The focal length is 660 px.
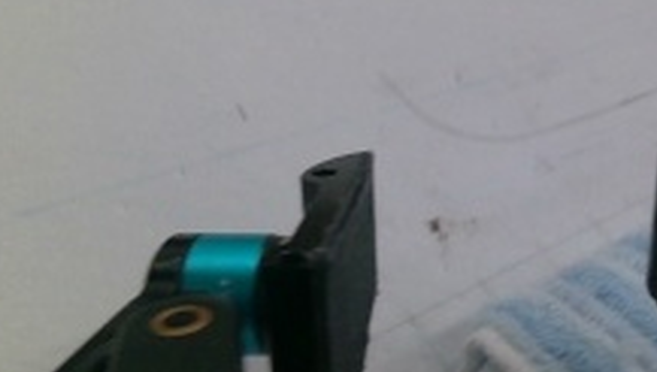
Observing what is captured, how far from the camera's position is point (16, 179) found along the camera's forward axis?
0.502 ft

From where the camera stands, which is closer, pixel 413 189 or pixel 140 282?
pixel 140 282

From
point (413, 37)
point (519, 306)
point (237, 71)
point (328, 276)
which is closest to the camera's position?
point (328, 276)

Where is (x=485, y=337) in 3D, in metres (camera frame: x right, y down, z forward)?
(0.027, 0.026, 0.108)

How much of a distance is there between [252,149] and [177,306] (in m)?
0.097

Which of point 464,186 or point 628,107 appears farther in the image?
point 628,107

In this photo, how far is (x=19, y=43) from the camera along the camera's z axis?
18.0 cm

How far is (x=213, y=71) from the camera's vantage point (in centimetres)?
18.3

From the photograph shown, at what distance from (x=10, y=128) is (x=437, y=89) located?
4.22 inches

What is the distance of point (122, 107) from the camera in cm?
17.0

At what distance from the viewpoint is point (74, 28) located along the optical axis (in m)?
0.187

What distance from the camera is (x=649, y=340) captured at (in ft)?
0.372

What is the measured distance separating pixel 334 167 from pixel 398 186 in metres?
0.068

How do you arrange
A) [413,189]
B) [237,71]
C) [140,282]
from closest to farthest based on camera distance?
1. [140,282]
2. [413,189]
3. [237,71]

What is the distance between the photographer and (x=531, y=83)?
0.199 metres

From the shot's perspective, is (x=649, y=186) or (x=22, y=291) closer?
(x=22, y=291)

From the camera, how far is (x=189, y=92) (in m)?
0.177

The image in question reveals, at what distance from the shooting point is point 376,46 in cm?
20.0

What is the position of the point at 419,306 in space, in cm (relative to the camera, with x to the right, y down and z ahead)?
(2.0, 2.6, 14.2)

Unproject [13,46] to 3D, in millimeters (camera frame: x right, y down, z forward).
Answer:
(-77, -35, 180)

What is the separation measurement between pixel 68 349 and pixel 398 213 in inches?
2.88

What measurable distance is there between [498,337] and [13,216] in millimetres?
101

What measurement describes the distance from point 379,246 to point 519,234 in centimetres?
3.6
